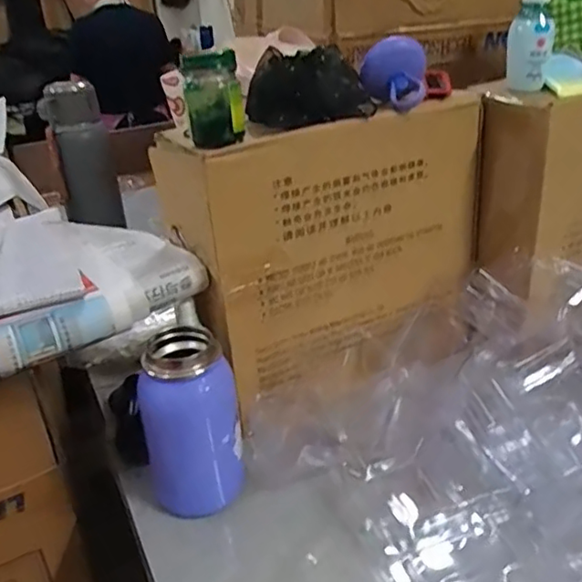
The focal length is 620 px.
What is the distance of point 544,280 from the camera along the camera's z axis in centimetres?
60.2

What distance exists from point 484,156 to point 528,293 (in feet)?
0.456

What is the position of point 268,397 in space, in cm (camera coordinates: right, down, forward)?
(-2.1, 9.8, 57.0)

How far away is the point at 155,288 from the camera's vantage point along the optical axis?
502mm

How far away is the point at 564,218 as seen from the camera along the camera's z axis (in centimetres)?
59.3

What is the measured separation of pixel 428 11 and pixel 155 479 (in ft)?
1.988

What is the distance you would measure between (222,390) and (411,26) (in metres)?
0.515

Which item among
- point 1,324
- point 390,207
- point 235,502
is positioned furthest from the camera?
point 390,207

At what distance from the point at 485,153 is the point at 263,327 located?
0.276 meters

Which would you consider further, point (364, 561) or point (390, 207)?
point (390, 207)

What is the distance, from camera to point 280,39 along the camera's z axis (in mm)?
769

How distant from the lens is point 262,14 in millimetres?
1007

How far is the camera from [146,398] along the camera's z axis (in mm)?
475

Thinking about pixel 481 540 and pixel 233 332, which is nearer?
pixel 481 540

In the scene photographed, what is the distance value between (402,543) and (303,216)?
0.882 feet

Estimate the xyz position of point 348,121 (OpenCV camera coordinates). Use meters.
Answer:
(0.047, -0.140, 0.511)

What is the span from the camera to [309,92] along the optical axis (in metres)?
0.494

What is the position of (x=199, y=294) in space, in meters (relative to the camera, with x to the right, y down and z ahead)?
(-0.080, 0.003, 0.538)

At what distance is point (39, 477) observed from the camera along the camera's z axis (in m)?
0.573

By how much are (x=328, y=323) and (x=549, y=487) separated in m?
0.229

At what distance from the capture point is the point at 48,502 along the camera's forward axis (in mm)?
589

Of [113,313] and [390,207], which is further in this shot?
[390,207]

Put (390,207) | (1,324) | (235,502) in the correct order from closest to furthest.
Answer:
(1,324) → (235,502) → (390,207)
